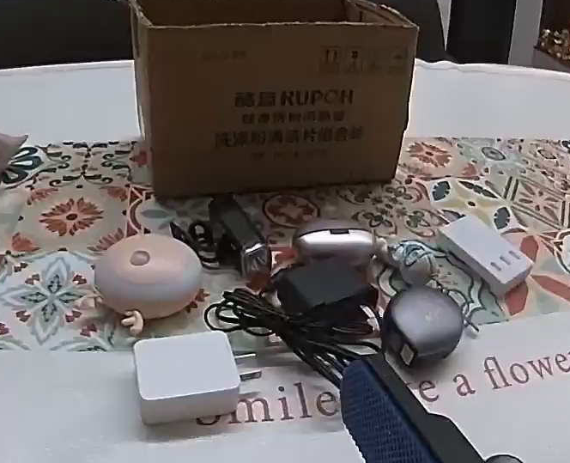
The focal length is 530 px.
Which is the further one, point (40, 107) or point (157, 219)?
point (40, 107)

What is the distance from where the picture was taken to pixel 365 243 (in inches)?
14.97

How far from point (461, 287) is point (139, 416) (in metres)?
0.251

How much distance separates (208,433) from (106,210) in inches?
9.08

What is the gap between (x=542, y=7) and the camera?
2.565 meters

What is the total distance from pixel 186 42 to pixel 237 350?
0.219 meters

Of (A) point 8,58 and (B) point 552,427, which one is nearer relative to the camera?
(B) point 552,427

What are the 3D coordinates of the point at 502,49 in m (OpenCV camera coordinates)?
(1.461, -1.093, 3.047)

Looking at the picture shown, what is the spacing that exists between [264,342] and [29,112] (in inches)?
17.59

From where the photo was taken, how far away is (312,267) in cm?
34.8

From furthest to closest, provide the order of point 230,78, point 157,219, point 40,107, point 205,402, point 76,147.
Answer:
point 40,107 > point 76,147 > point 157,219 > point 230,78 > point 205,402

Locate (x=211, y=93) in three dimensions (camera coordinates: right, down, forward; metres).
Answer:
(-0.054, -0.106, 0.393)

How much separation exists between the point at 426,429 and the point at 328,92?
1.190 ft

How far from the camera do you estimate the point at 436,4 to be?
99.6cm

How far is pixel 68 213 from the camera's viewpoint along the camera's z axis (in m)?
0.416

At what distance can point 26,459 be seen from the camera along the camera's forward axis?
0.762 feet

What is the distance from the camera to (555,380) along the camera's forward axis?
1.050 ft

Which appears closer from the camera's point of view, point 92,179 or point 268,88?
point 268,88

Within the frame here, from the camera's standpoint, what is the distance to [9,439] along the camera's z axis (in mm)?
239

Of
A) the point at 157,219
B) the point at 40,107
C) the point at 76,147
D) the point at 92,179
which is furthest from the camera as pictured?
the point at 40,107

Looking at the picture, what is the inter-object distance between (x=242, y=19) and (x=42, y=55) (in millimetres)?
459

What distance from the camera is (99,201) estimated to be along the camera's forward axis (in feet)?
1.426

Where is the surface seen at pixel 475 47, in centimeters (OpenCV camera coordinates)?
(138.4, -120.1, 334.6)
